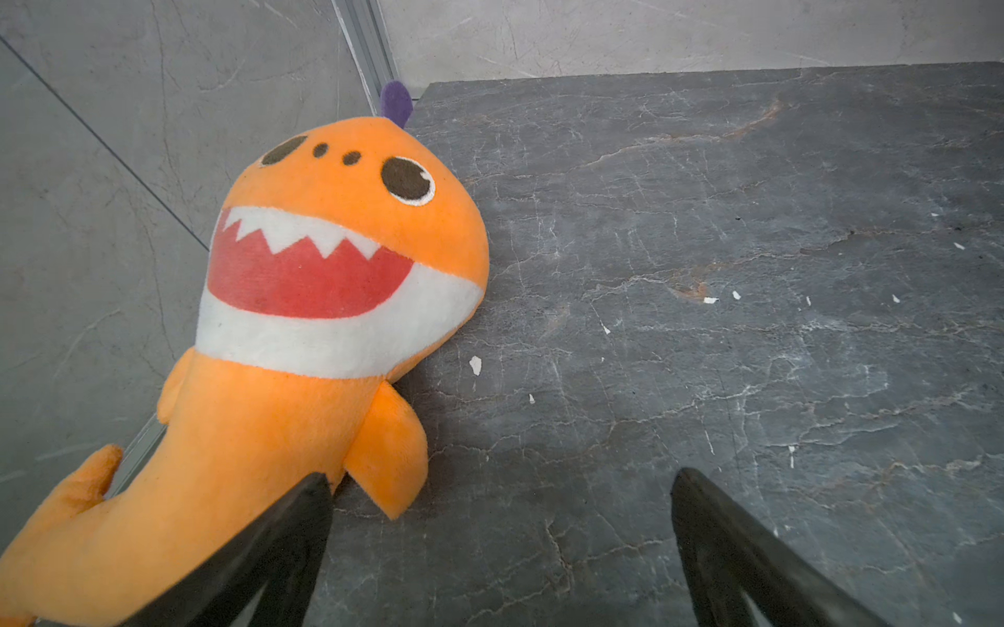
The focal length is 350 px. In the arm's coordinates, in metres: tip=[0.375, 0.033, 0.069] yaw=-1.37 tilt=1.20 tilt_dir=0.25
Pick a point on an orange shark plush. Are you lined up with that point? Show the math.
Orange shark plush: pixel (326, 282)
Where the gripper would land if it went straight down: (518, 542)
Offset right in the image ≈ -0.057 m
Offset up in the image ≈ 0.061 m
Image right, in the arm's axes = (cos(yaw), sin(yaw)) = (cos(-1.37), sin(-1.37)) = (0.199, -0.980)
Image up, in the arm's axes = (-sin(yaw), cos(yaw)) = (0.980, 0.199)
Move = offset right × image right + offset up × image up = -0.057 × (0.199, -0.980) + 0.061 × (0.980, 0.199) = (0.048, 0.068) m
New position = tip + move = (0.375, 0.033) + (0.048, 0.068) = (0.423, 0.101) m
Distance to move = √(0.048² + 0.068²) = 0.083 m
Lined up (within 0.02 m)? 0.083 ≥ 0.02, so no
